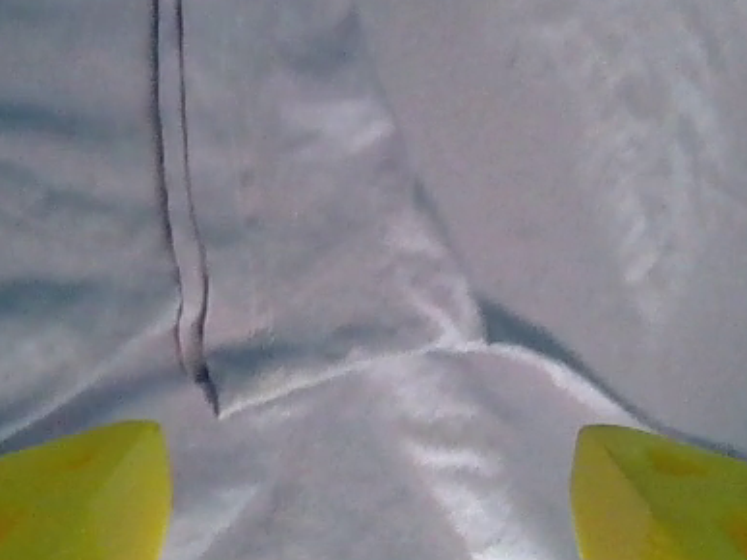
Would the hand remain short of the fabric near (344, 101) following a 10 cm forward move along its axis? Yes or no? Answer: Yes
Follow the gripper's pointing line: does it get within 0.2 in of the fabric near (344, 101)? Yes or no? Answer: No
